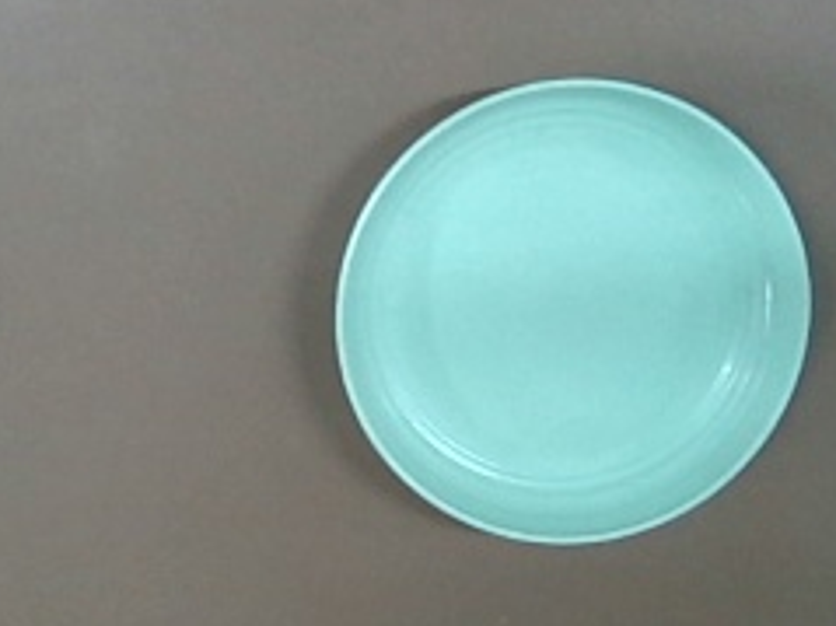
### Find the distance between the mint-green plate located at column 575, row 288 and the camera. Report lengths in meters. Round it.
Roughly 0.58 meters from the viewpoint.

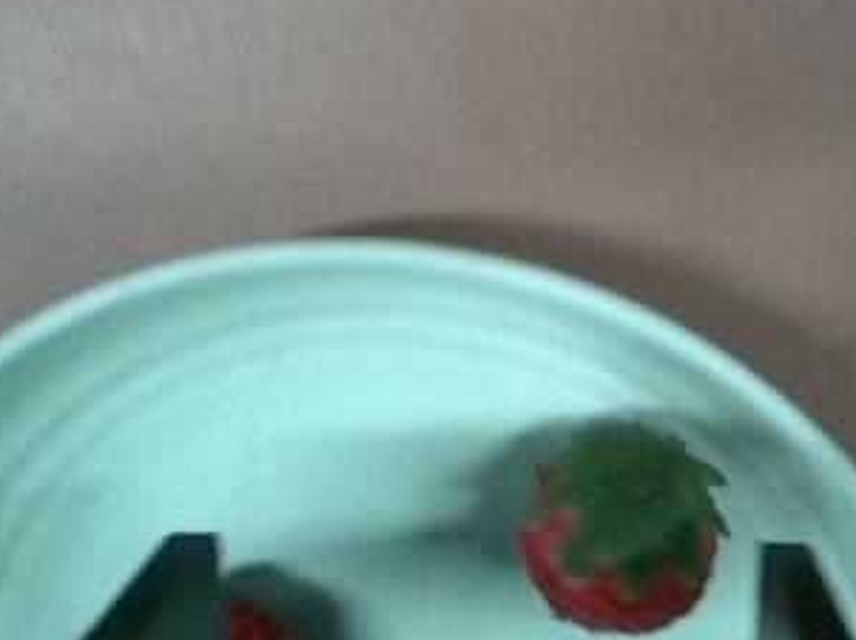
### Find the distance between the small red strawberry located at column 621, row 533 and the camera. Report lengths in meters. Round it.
Roughly 0.16 meters from the viewpoint.

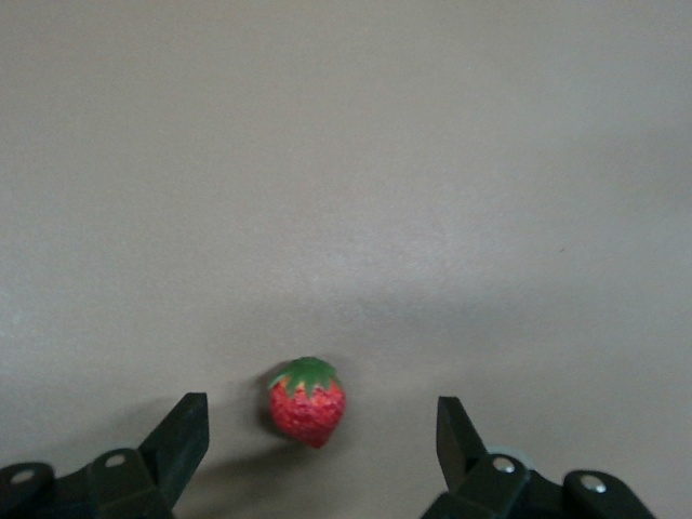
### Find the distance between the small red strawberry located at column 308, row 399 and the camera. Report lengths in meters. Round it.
Roughly 0.16 meters from the viewpoint.

